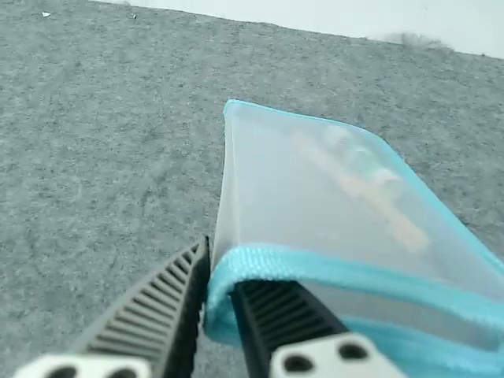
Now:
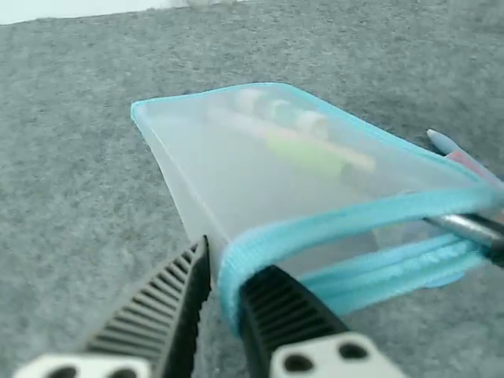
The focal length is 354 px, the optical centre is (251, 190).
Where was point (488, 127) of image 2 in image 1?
out of view
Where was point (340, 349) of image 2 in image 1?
on the gripper
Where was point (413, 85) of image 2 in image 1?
out of view
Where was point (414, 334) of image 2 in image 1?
out of view
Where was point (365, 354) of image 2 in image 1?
on the gripper
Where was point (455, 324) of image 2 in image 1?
out of view
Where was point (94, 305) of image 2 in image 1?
hidden
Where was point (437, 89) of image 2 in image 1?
out of view
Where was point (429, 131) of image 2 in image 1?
out of view
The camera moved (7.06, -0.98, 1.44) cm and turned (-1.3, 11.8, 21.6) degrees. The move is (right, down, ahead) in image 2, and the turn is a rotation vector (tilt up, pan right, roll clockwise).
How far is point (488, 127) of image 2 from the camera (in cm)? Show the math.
Match in image 1: out of view, so can't triangulate
Depth ≈ 25.0 cm
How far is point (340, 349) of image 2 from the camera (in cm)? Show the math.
Match in image 1: it moves with the camera, so can't triangulate
Depth ≈ 7.5 cm
